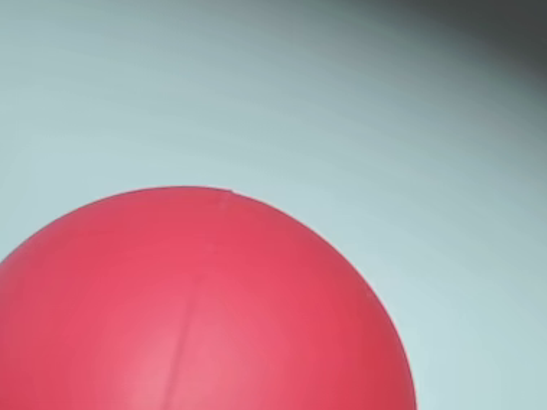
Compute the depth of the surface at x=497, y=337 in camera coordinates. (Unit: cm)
About 24.8 cm
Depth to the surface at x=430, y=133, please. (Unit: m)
About 0.285 m
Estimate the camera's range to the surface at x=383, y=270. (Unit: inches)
About 10.2 in
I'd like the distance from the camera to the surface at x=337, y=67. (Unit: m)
About 0.299 m
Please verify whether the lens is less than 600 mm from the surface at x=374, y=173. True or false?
True
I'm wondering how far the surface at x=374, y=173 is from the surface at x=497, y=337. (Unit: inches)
About 2.8 in
